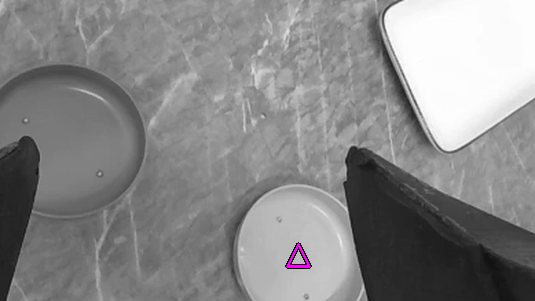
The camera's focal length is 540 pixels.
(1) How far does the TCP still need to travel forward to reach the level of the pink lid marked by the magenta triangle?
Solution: 9.8 cm
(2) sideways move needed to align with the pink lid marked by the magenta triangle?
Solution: right: 7.7 cm
